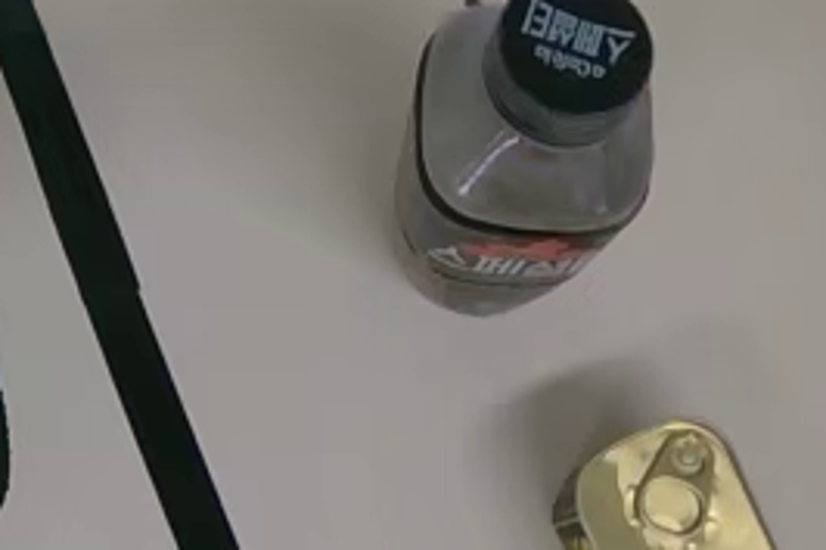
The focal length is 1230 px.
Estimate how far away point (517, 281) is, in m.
0.377
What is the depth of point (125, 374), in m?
0.416
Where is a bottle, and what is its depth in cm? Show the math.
Location: (523, 175)
Edge pixels: (405, 144), (653, 144)
Apparent size = 653 − 405 = 248 px
Actual size ≈ 6.8 cm
Distance = focal length × actual size ÷ apparent size = 1230 × 6.8 ÷ 248 = 33.7 cm
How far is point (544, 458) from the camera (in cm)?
43.3
